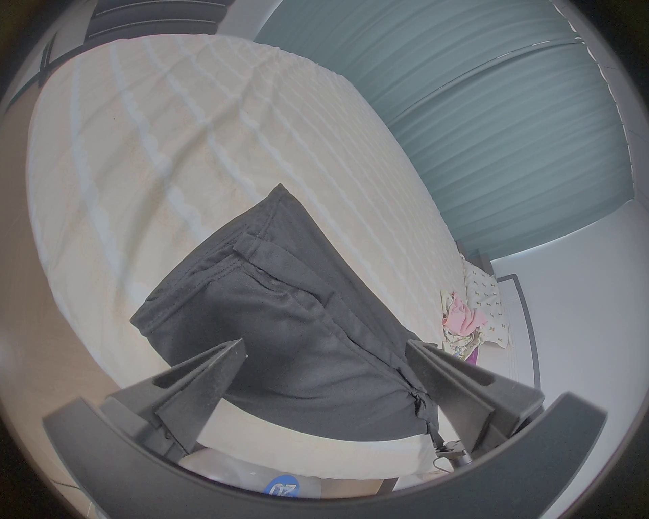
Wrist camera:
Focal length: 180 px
Pixel (388, 171) lies at roughly 55.9 centimeters from the camera.
The difference in camera distance, pixel (329, 300) minus pixel (241, 243), is 5.1 centimeters.
The distance between the lens and pixel (262, 184) is 19.8 centimeters.
Relative to the camera, pixel (206, 164) sits at a depth of 15.3 centimeters.
The Euclidean distance from pixel (298, 274) to pixel (436, 170) measures 165.2 centimeters.
Of pixel (436, 170) and pixel (298, 274), the camera is farther from pixel (436, 170).
